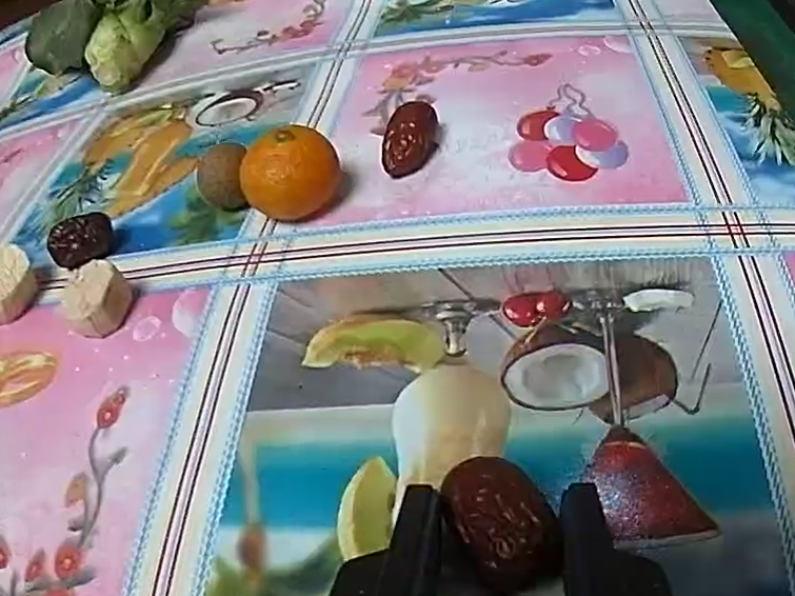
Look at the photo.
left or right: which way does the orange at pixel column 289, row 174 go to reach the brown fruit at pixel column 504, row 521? right
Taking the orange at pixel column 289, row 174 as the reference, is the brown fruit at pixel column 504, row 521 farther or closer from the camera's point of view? closer
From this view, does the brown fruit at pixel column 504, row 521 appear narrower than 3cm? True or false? true
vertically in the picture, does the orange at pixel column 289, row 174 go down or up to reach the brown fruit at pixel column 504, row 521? down
